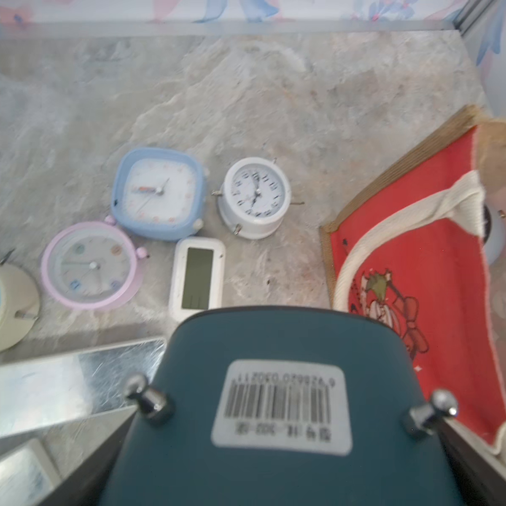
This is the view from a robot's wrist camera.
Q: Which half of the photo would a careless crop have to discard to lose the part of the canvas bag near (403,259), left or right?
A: Right
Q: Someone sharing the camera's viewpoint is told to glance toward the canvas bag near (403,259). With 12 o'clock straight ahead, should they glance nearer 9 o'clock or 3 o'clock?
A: 3 o'clock
